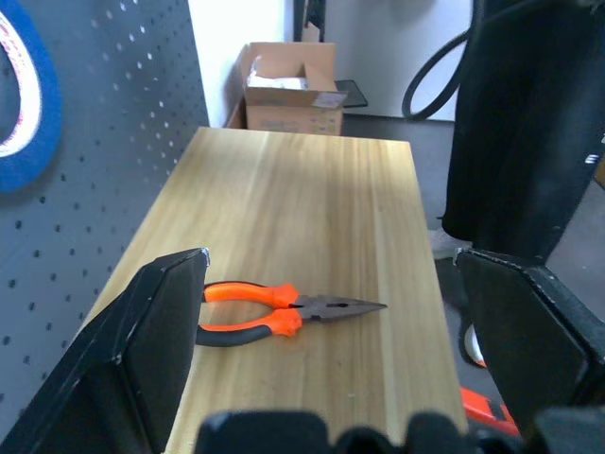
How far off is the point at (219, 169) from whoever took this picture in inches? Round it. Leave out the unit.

18

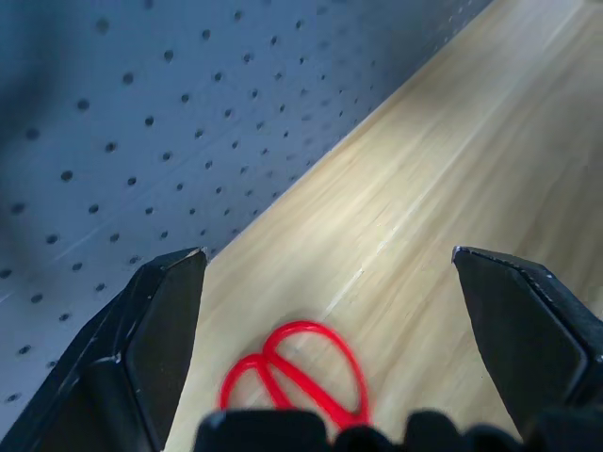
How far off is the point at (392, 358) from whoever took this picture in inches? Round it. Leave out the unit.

9

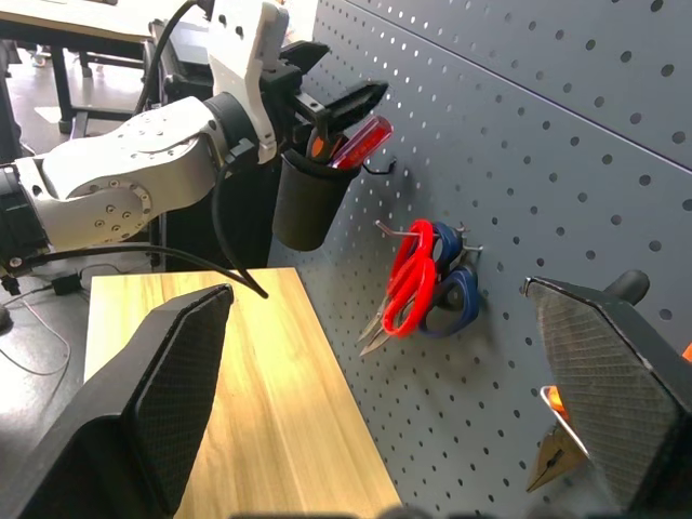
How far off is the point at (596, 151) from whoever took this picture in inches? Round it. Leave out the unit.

9

